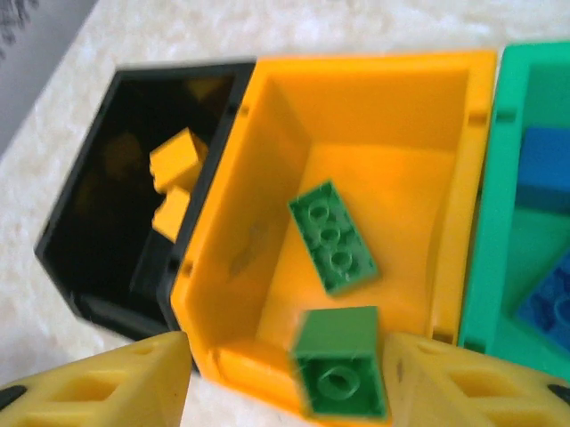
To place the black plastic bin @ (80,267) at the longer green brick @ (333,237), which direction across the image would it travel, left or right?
right
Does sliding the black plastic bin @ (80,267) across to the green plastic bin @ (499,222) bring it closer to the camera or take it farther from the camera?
closer
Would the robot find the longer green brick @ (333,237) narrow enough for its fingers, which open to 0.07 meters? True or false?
true
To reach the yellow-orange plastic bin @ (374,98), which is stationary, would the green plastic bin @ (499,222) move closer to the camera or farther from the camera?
farther
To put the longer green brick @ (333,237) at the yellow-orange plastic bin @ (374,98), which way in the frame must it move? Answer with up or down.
up
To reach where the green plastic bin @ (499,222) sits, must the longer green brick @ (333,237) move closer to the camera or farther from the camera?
closer
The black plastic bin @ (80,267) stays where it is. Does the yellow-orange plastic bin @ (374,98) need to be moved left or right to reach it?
left
